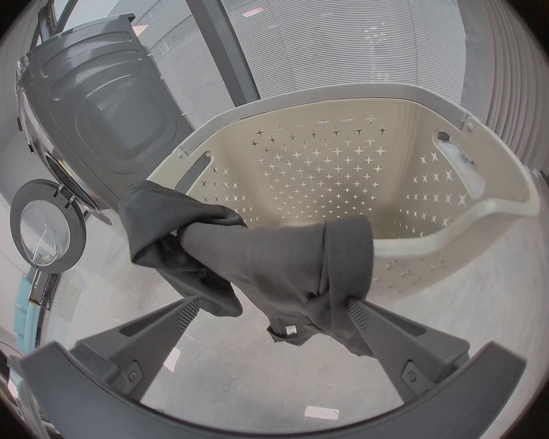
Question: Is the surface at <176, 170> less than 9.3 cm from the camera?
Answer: No

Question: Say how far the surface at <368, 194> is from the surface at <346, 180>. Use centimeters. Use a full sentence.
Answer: The distance separating the surface at <368, 194> and the surface at <346, 180> is roughly 6.5 cm.

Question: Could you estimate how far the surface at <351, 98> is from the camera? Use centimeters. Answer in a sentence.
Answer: The camera's distance to the surface at <351, 98> comes out to 19.6 cm.

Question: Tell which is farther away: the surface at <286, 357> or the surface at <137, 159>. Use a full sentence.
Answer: Measured from the camera, the farther of the surface at <286, 357> and the surface at <137, 159> is the surface at <137, 159>.

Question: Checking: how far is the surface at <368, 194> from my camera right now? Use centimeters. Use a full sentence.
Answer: The camera is separated from the surface at <368, 194> by 32.9 cm.

